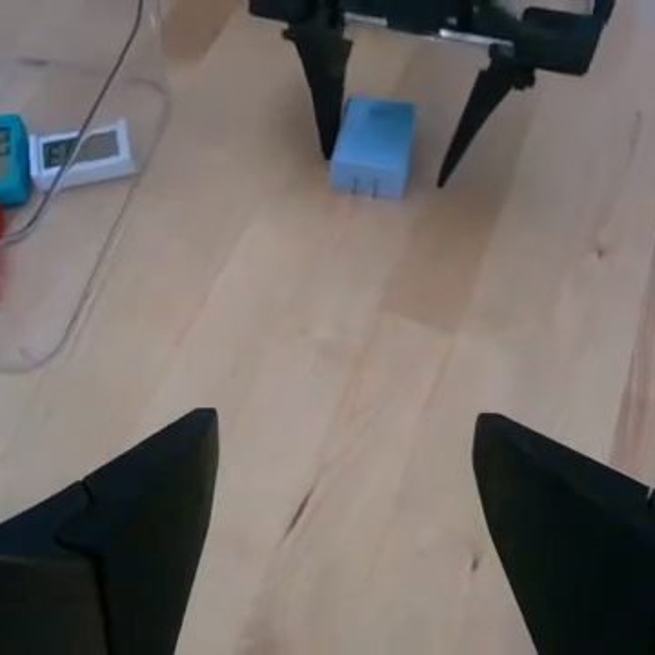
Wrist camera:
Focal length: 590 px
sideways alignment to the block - 41 mm right
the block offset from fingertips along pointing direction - 282 mm
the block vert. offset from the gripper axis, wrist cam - 39 mm up
